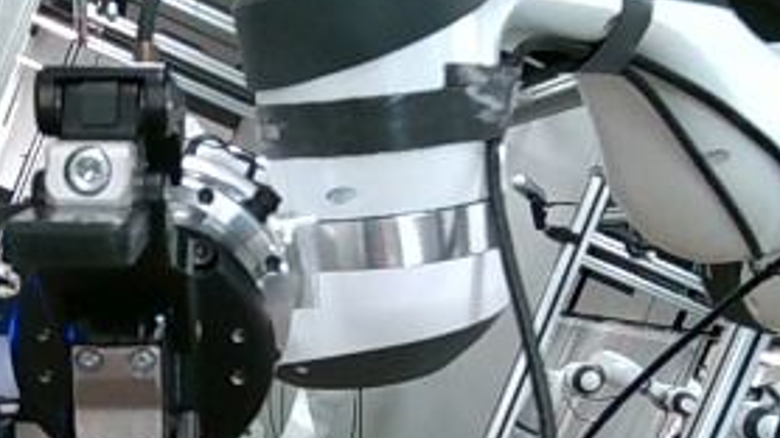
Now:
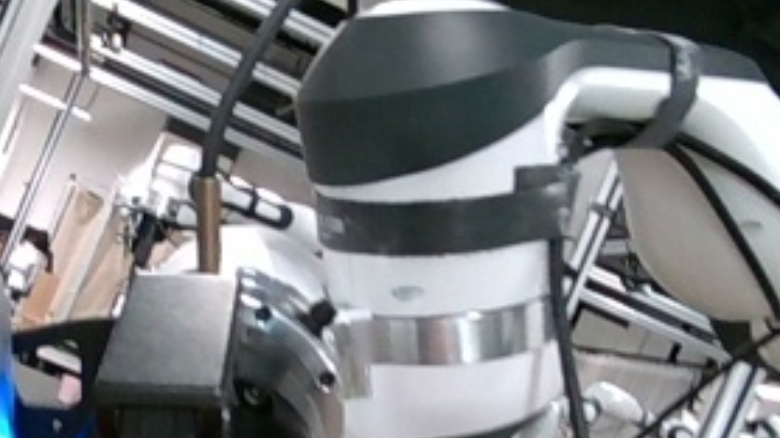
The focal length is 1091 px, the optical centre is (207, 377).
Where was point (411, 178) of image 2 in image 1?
moved
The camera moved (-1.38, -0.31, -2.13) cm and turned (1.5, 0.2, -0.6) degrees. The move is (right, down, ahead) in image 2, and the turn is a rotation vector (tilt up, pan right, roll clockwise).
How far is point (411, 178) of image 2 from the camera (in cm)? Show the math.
Match in image 1: it moved, so can't triangulate
Estimated depth ≈ 42.1 cm
